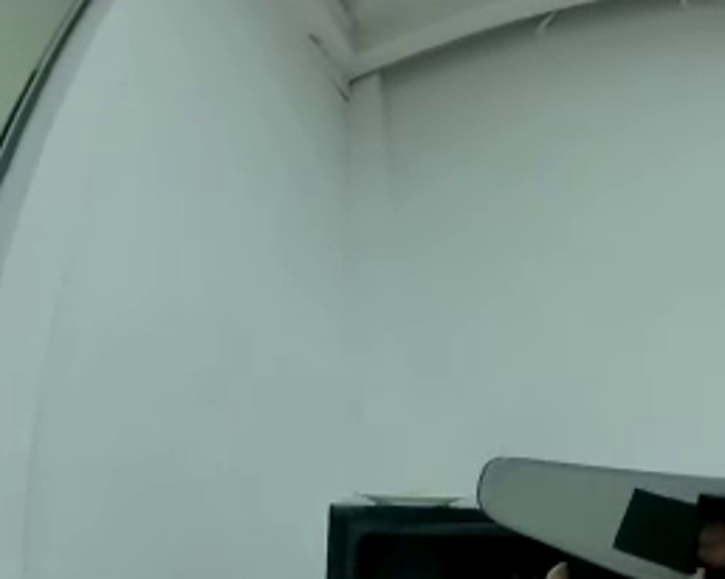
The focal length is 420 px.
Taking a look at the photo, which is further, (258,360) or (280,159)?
(280,159)

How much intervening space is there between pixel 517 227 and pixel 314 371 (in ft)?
2.502

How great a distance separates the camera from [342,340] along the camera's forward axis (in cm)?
131.1

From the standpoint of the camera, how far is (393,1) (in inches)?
64.87

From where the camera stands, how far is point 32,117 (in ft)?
2.261

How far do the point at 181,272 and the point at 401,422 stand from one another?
2.513 feet

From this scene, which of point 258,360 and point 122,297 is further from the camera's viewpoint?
point 258,360

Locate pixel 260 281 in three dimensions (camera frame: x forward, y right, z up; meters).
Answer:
(1.027, -0.247, 0.024)

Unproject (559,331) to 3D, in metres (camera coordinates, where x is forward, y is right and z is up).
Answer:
(1.151, 0.555, -0.105)

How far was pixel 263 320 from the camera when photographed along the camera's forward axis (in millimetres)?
998

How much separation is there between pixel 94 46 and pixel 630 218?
1386 mm

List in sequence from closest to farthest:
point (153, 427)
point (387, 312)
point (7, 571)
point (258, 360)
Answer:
point (7, 571), point (153, 427), point (258, 360), point (387, 312)

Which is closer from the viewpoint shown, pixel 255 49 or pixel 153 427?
pixel 153 427

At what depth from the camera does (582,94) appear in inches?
53.97

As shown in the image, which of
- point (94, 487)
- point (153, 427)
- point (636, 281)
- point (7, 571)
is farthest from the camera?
point (636, 281)

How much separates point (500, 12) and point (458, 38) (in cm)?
19.0

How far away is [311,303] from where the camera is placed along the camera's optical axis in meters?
1.202

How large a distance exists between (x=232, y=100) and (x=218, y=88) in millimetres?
53

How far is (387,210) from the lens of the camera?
4.979ft

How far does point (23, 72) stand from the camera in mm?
731

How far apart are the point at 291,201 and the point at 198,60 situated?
0.452 metres

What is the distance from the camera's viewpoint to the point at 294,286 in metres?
1.150

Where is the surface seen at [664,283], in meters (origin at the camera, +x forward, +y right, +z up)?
(1.072, 0.830, 0.043)
